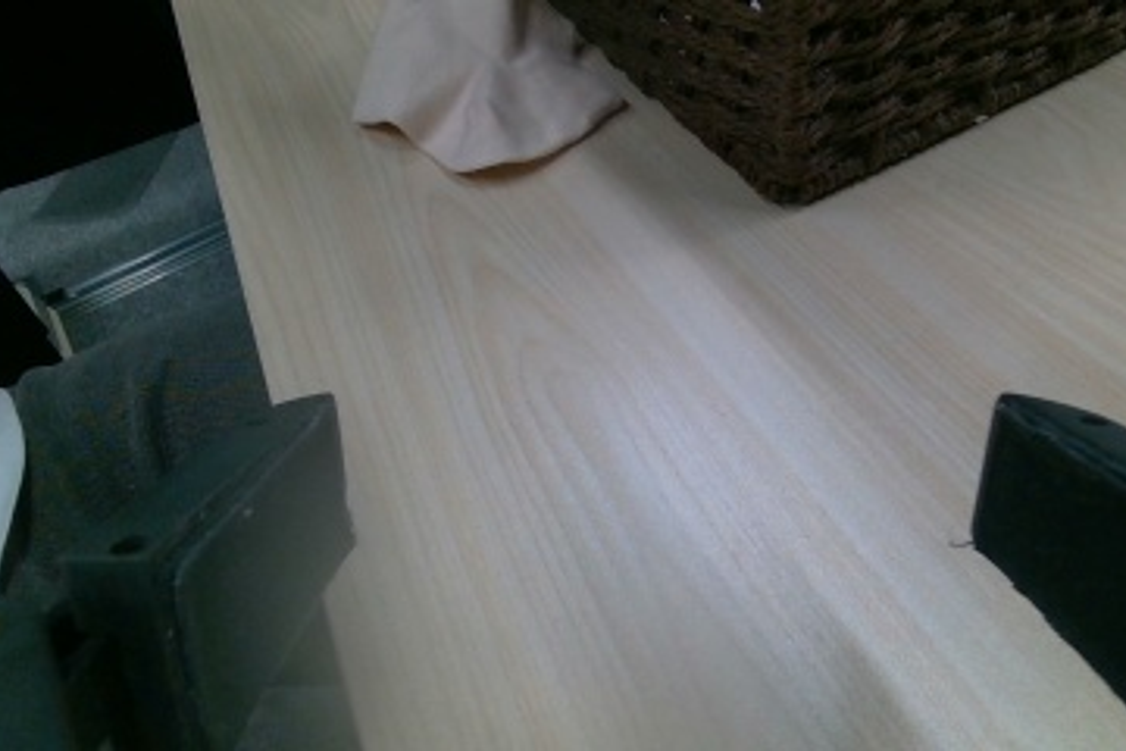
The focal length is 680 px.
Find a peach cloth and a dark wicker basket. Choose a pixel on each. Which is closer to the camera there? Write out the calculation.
Peach cloth: pixel (480, 82), depth ≈ 25.9 cm
Dark wicker basket: pixel (821, 86), depth ≈ 18.1 cm
Compare the depths: 18.1 < 25.9
Answer: dark wicker basket
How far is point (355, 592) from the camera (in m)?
0.15
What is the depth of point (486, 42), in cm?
25.5
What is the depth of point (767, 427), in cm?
16.5
